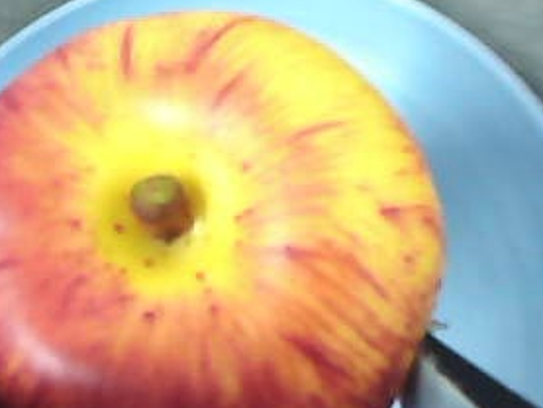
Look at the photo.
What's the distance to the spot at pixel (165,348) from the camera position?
Around 10.1 cm.
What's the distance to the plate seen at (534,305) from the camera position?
Around 22.5 cm.
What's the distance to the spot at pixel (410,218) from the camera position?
Around 11.1 cm.
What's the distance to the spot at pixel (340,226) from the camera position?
Around 10.6 cm.
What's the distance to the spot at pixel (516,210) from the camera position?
Around 23.3 cm.
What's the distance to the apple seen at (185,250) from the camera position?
Around 10.5 cm.
